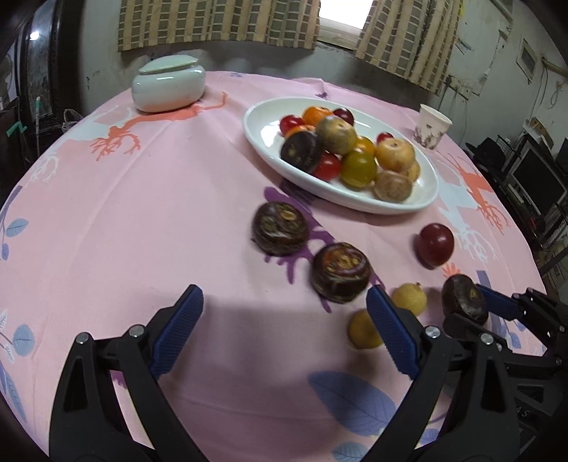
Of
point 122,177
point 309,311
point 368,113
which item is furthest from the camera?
point 368,113

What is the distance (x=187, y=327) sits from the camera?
0.296 ft

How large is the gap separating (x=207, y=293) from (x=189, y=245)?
3.9cm

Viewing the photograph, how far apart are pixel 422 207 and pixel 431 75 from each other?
0.938 m

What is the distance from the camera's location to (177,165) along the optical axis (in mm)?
198

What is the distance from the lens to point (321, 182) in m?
0.162

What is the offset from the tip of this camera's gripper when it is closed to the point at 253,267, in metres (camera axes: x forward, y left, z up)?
(0.016, 0.021, 0.006)

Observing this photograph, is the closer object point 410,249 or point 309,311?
point 309,311

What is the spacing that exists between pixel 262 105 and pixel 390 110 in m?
0.373

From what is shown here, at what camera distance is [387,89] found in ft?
2.710

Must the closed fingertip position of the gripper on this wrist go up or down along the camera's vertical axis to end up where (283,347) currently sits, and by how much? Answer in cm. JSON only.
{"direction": "down", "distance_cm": 3.8}

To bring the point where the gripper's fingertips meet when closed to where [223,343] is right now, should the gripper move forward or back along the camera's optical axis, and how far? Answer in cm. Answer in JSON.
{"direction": "back", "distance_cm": 2.0}

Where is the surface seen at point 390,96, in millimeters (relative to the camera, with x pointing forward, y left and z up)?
(852, -529, 640)

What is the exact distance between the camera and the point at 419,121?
331 mm

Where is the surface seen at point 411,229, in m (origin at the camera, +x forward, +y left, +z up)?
(0.199, -0.132, -0.004)

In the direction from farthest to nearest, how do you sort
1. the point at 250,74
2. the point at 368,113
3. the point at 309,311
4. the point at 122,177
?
the point at 250,74, the point at 368,113, the point at 122,177, the point at 309,311

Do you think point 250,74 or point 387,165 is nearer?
point 387,165

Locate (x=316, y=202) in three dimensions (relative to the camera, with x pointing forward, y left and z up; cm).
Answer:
(19.7, -3.0, 2.1)

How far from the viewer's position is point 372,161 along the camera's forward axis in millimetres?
194

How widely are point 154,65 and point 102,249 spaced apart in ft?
1.013

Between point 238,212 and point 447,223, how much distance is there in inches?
9.88

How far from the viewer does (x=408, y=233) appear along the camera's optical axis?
195mm

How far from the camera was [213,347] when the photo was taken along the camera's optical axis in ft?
0.355

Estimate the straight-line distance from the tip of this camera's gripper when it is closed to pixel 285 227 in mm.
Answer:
36

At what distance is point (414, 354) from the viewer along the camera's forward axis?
0.198ft

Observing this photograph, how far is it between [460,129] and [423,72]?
0.542 meters

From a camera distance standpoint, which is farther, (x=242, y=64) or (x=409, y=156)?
(x=242, y=64)
